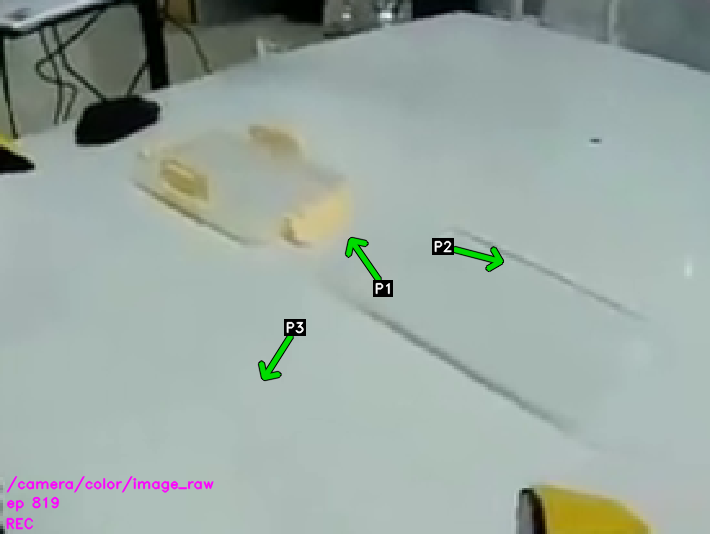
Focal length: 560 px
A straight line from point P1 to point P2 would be 10.4 centimeters long.
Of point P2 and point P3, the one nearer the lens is point P3.
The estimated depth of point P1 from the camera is 38.2 centimeters.
